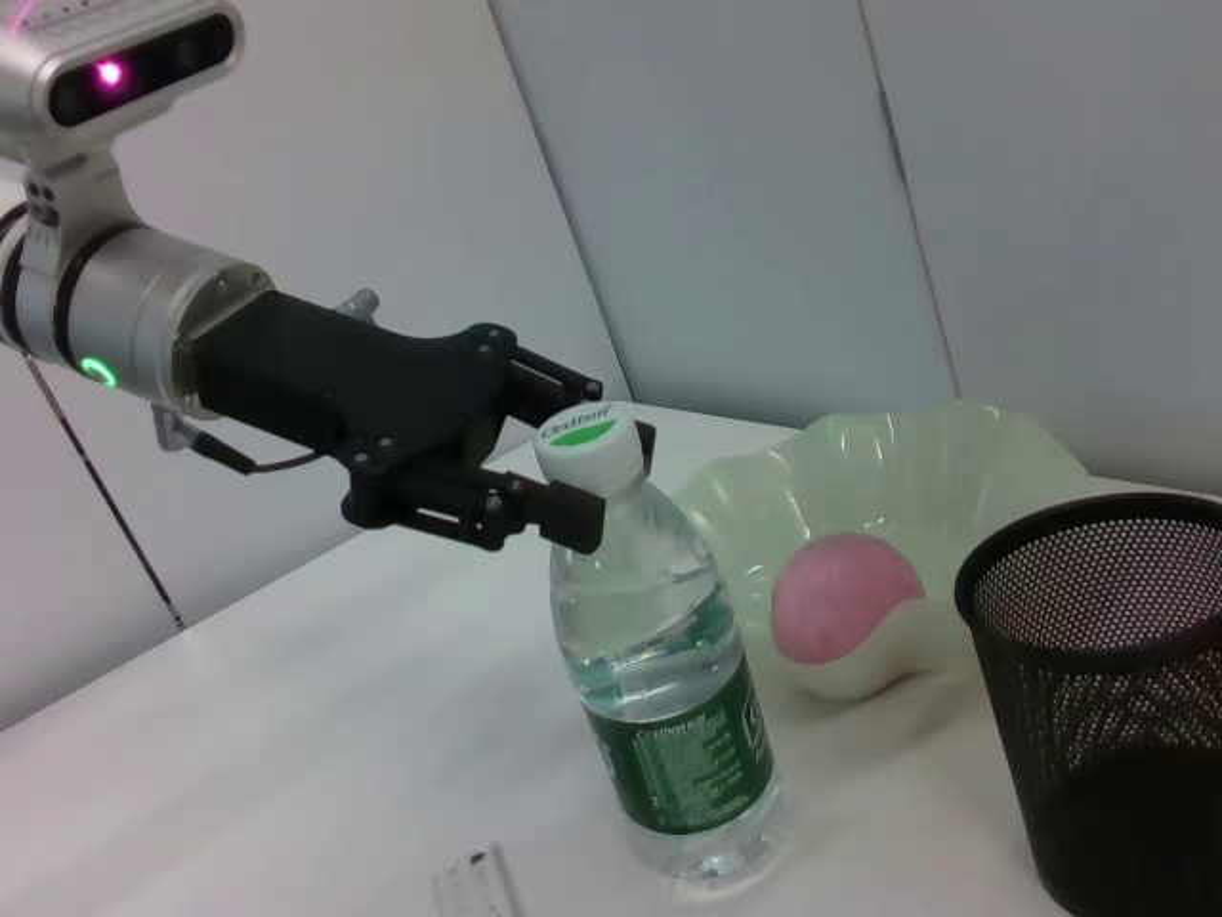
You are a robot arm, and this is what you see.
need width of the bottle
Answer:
5.8 centimeters
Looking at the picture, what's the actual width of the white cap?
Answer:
3.2 centimeters
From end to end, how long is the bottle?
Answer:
17.8 centimeters
